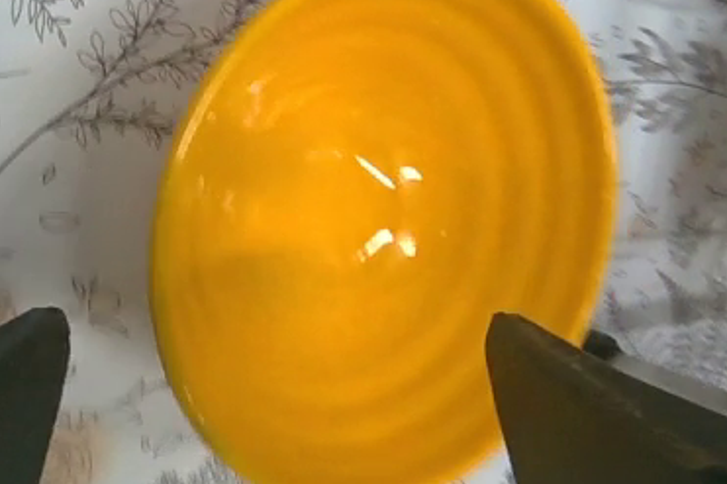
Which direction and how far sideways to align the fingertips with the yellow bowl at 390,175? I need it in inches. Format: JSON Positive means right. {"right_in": 1.2}
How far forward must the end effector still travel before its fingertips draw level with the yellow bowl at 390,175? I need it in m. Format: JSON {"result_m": 0.061}
